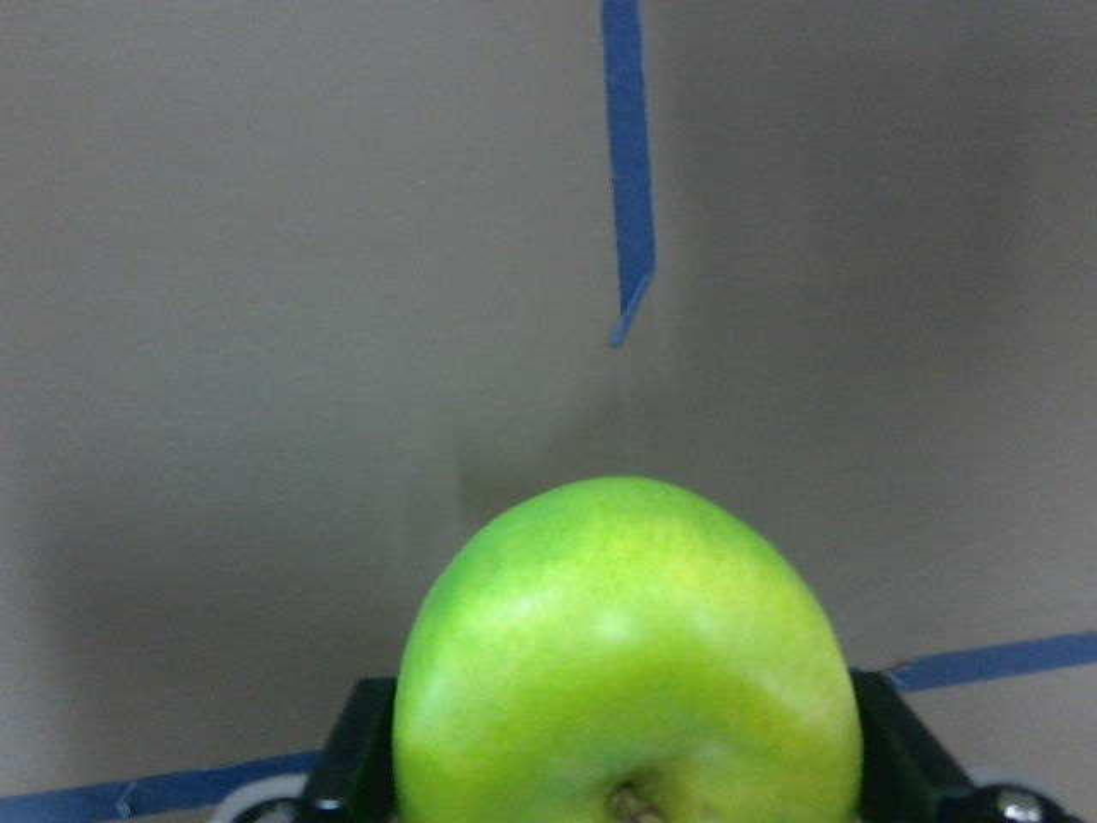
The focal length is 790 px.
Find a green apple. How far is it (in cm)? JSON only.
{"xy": [619, 659], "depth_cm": 12.2}
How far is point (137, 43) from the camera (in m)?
0.18
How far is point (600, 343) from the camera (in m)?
0.20
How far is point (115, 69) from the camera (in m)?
0.18
